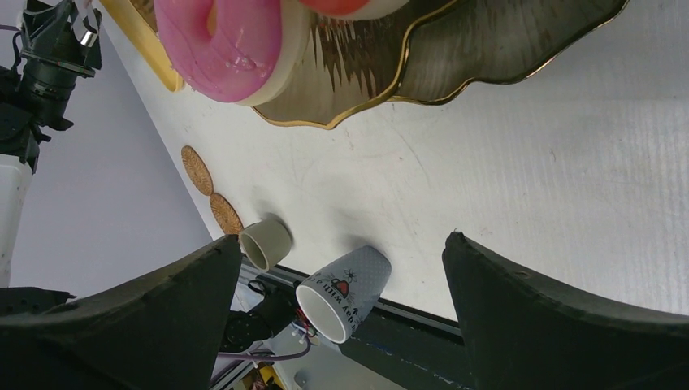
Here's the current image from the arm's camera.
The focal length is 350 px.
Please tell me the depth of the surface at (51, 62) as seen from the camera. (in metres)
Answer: about 0.460 m
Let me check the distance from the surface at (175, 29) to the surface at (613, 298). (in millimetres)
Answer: about 286 mm
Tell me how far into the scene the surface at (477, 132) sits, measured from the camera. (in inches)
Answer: about 9.4 in
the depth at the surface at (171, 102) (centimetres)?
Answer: about 59.5 cm
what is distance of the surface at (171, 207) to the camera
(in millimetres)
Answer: about 775 mm
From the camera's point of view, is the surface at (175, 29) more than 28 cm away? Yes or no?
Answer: no
